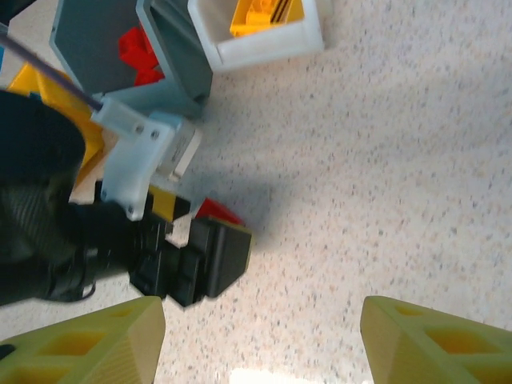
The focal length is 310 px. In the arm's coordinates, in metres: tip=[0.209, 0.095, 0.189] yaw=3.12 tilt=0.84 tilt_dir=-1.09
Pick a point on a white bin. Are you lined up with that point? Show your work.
White bin: pixel (294, 39)
Going straight down, the gripper lands at: (369, 288)
Gap right in the picture ≈ -0.039 m
Gap up in the picture ≈ 0.215 m
Picture right, in the arm's axes = (cos(yaw), sin(yaw)) = (cos(3.12), sin(3.12)) = (-1.000, 0.022)
Picture up, in the arm's axes = (-sin(yaw), cos(yaw)) = (-0.022, -1.000)
Move = gap right × picture right + gap up × picture up = -0.039 × (-1.000, 0.022) + 0.215 × (-0.022, -1.000) = (0.034, -0.216) m
New position = tip + move = (0.209, 0.095) + (0.034, -0.216) = (0.243, -0.121) m
Length of the move = √(0.034² + (-0.216)²) = 0.219 m
Lined up (within 0.02 m)? 0.219 ≥ 0.02, so no
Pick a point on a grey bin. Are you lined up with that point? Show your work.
Grey bin: pixel (88, 30)
Going straight down, the gripper lands at: (369, 288)
Gap right in the picture ≈ -0.278 m
Gap up in the picture ≈ 0.294 m
Picture right, in the arm's axes = (cos(yaw), sin(yaw)) = (cos(3.12), sin(3.12)) = (-1.000, 0.022)
Picture up, in the arm's axes = (-sin(yaw), cos(yaw)) = (-0.022, -1.000)
Move = gap right × picture right + gap up × picture up = -0.278 × (-1.000, 0.022) + 0.294 × (-0.022, -1.000) = (0.272, -0.300) m
New position = tip + move = (0.209, 0.095) + (0.272, -0.300) = (0.481, -0.205) m
Length of the move = √(0.272² + (-0.300)²) = 0.405 m
Lined up (within 0.02 m)? 0.405 ≥ 0.02, so no
